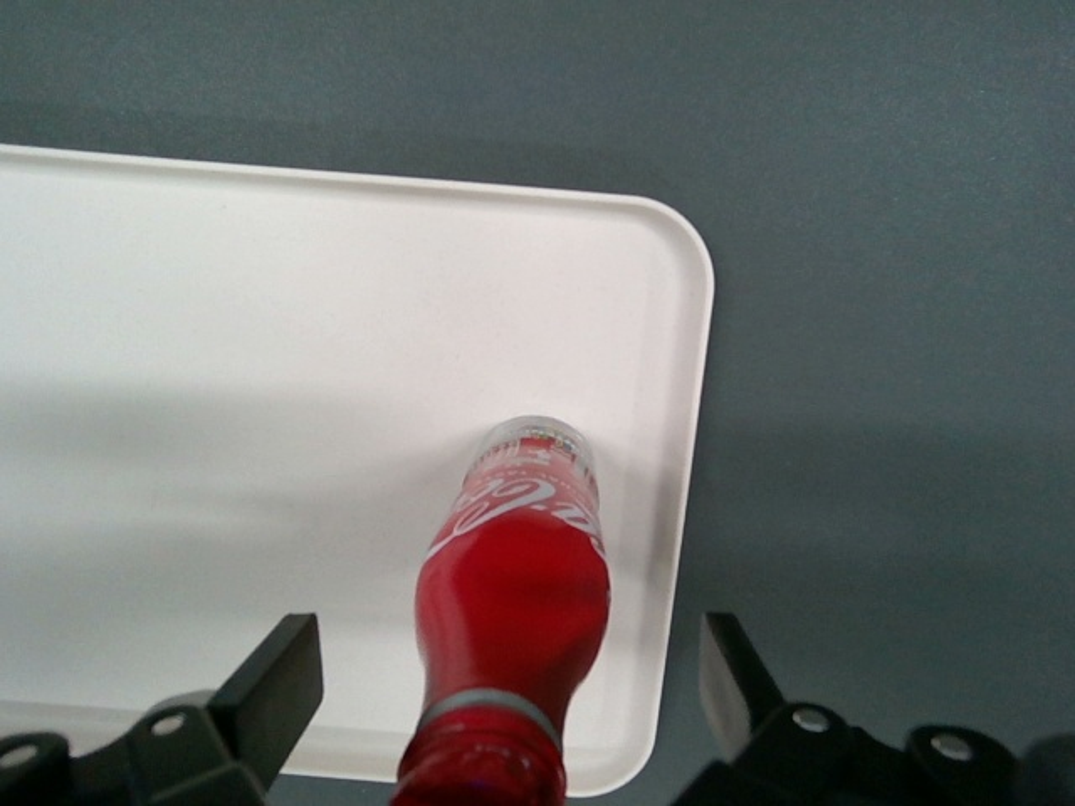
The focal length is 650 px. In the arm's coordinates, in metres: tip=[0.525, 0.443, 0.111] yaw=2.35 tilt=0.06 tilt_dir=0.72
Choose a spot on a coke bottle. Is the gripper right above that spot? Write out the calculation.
Coke bottle: pixel (514, 630)
Where the gripper would land: (524, 473)
Gap right in the image ≈ 0.004 m
Gap up in the image ≈ 0.011 m, after correcting for the viewing angle (in raw pixels, the point is below the landing spot)
Image right, in the arm's axes = (cos(yaw), sin(yaw)) = (cos(2.35), sin(2.35)) = (-0.703, 0.711)
Image up, in the arm's axes = (-sin(yaw), cos(yaw)) = (-0.711, -0.703)
Move = gap right × image right + gap up × image up = 0.004 × (-0.703, 0.711) + 0.011 × (-0.711, -0.703) = (-0.011, -0.005) m
New position = tip + move = (0.525, 0.443) + (-0.011, -0.005) = (0.514, 0.438) m
Distance to move = √((-0.011)² + (-0.005)²) = 0.012 m
Lined up (within 0.02 m)? 0.012 < 0.02, so yes
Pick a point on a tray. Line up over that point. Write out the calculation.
Tray: pixel (202, 336)
Where the gripper would land: (524, 473)
Gap right in the image ≈ -0.131 m
Gap up in the image ≈ 0.062 m
Image right, in the arm's axes = (cos(yaw), sin(yaw)) = (cos(2.35), sin(2.35)) = (-0.703, 0.711)
Image up, in the arm's axes = (-sin(yaw), cos(yaw)) = (-0.711, -0.703)
Move = gap right × image right + gap up × image up = -0.131 × (-0.703, 0.711) + 0.062 × (-0.711, -0.703) = (0.048, -0.137) m
New position = tip + move = (0.525, 0.443) + (0.048, -0.137) = (0.573, 0.306) m
Distance to move = √(0.048² + (-0.137)²) = 0.145 m
Lined up to begin with (within 0.02 m)? 0.145 ≥ 0.02, so no
